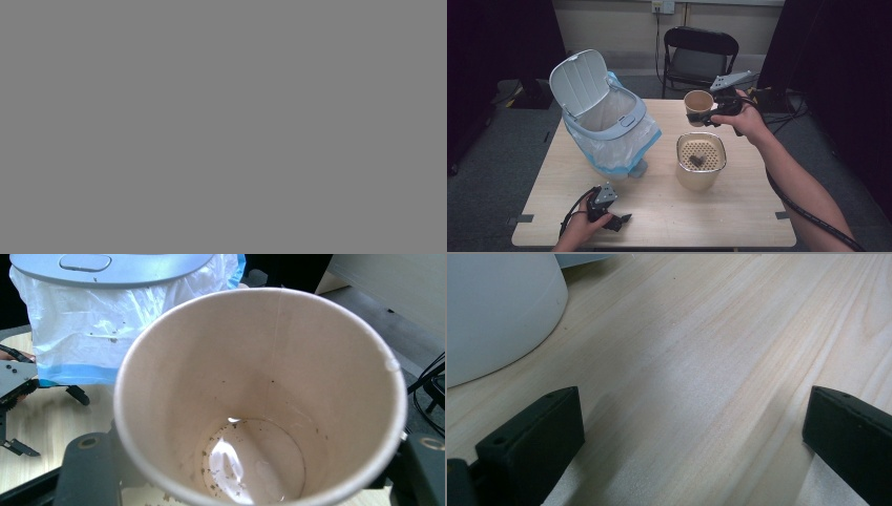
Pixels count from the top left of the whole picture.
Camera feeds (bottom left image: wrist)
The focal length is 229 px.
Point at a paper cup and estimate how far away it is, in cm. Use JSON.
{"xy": [263, 384], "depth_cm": 16.0}
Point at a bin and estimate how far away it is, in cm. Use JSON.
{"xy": [116, 270], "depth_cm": 17.8}
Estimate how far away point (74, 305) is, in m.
0.19
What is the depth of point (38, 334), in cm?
21.1
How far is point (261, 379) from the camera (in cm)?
15.7
